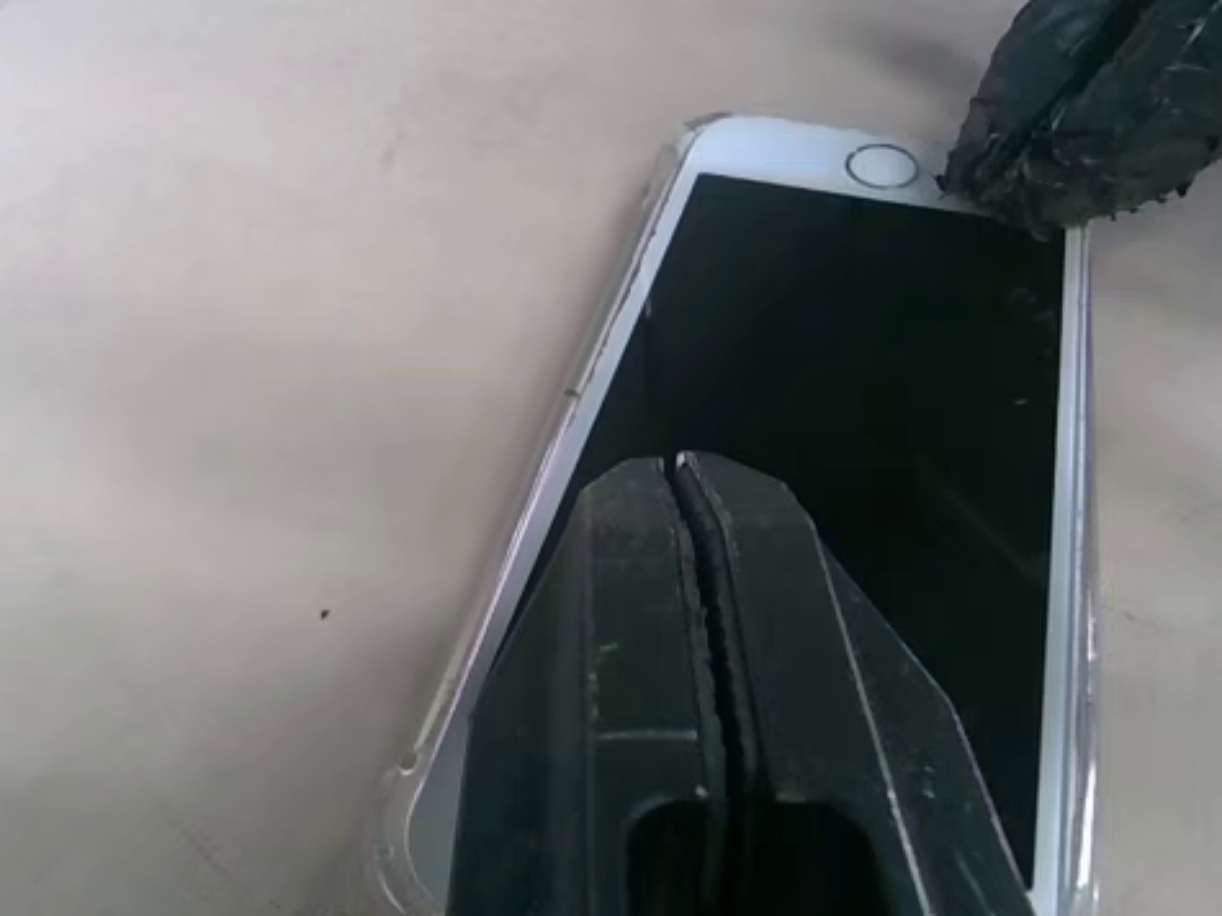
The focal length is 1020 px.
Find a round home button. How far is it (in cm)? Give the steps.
Pixel: (881, 165)
Edges: (845, 167), (917, 167)
Size in the image = 917 - 845 = 72 px
Real size: about 1.1 cm
Distance from the camera = focal length * real size / size in the image = 1020 * 1.1 / 72 = 15.6 cm
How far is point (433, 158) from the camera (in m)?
0.156
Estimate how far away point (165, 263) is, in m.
0.139
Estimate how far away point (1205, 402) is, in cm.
13.0
